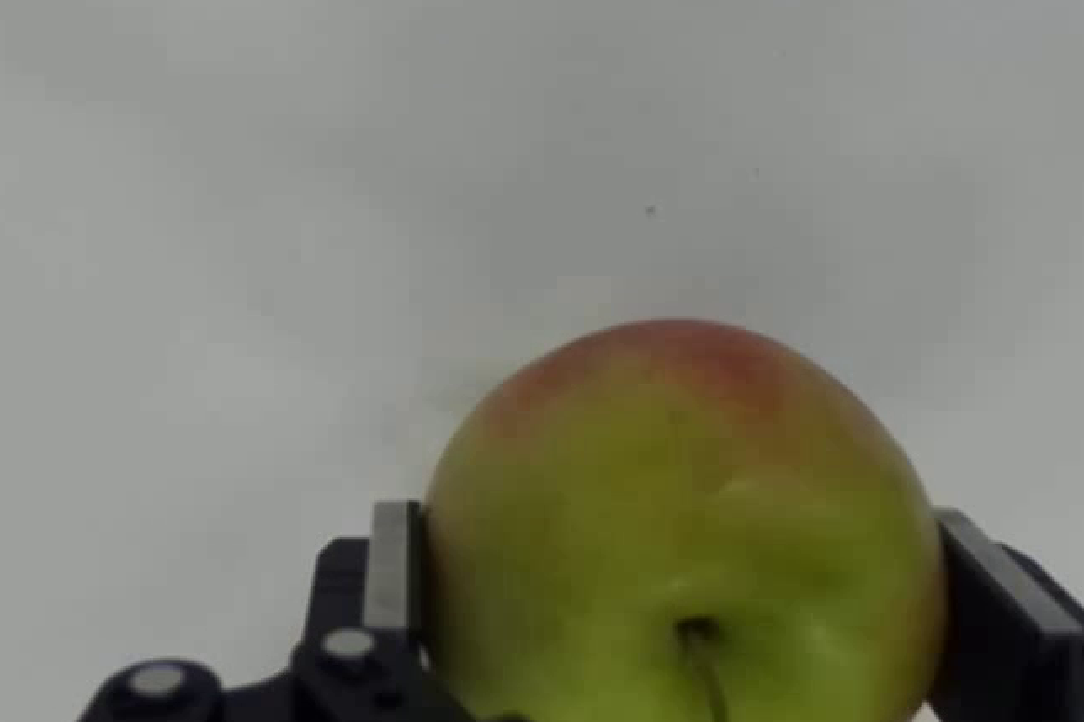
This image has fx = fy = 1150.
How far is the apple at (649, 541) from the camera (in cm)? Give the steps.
True size ~ 6.7 cm
Edge pixels: (463, 422), (915, 712)
Apparent size = sqrt((915 - 463)**2 + (712 - 422)**2) = 537 px
Distance = focal length * true size / apparent size = 1150 * 6.7 / 537 = 14.3 cm
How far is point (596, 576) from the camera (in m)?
0.135
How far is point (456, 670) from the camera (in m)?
0.147
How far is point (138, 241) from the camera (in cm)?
18.4
